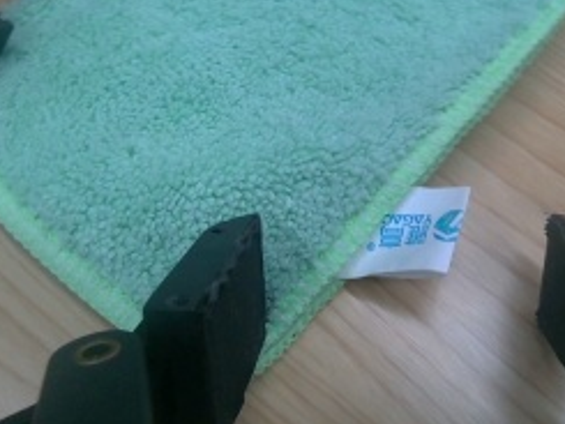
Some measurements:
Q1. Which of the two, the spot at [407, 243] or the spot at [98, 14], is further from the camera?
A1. The spot at [98, 14] is farther.

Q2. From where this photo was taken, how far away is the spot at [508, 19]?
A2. The camera is 0.119 meters from the spot at [508, 19].

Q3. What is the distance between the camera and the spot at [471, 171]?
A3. 0.115 meters.

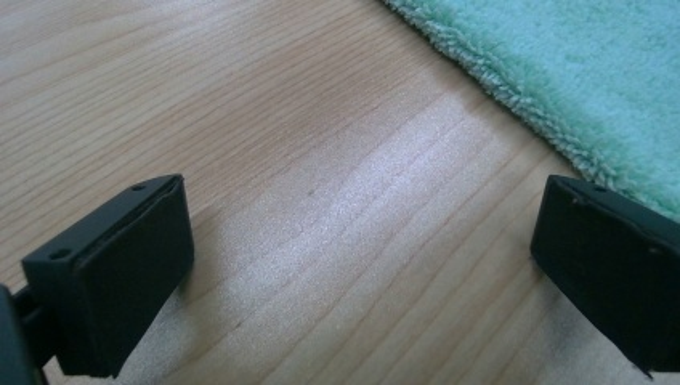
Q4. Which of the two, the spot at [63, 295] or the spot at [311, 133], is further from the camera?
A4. The spot at [311, 133] is farther.

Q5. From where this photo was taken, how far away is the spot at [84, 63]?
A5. The camera is 0.120 meters from the spot at [84, 63].

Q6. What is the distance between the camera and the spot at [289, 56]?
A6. 0.122 meters.

